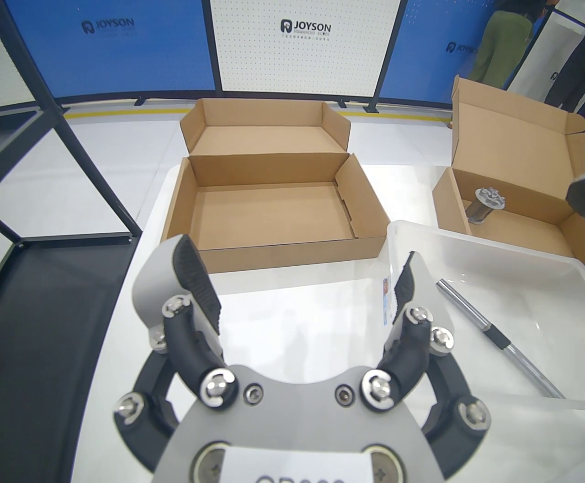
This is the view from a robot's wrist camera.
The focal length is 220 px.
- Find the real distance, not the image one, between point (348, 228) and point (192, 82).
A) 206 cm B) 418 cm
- A
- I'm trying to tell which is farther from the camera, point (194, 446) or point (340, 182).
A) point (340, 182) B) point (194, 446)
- A
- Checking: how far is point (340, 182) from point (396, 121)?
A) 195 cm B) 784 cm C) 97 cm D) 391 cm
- A
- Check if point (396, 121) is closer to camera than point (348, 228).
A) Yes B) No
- B
